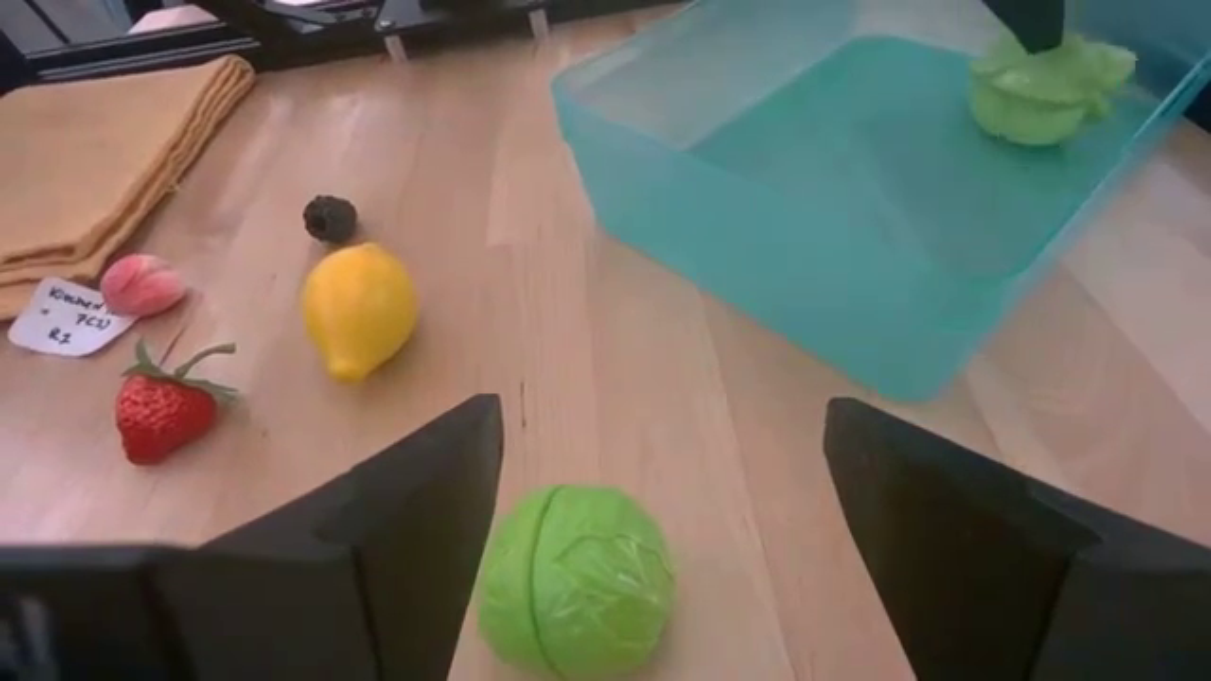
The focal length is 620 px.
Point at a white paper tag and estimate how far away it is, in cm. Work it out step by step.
Position in the image: (57, 314)
Edges: (52, 354), (95, 289)
Apparent size = √((95 − 52)² + (354 − 289)²) = 78 px
Physical size ≈ 3.5 cm
Distance = focal length × physical size / apparent size = 620 × 3.5 / 78 = 27.8 cm
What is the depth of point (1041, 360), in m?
0.216
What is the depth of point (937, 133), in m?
0.309
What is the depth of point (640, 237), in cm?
27.3
